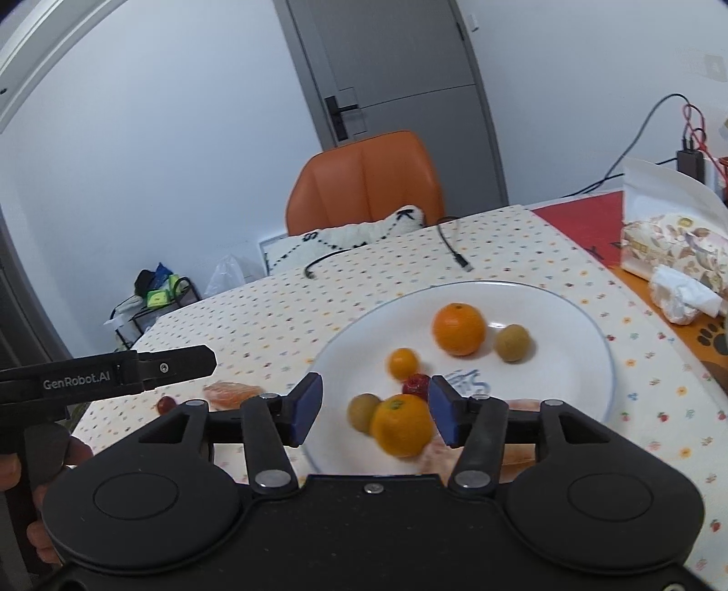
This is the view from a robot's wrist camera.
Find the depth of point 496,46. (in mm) 1099
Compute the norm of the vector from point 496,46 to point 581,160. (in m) 0.677
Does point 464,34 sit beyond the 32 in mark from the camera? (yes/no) Yes
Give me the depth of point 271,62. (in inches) 52.1
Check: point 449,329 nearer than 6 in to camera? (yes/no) No
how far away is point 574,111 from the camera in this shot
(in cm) 83.3
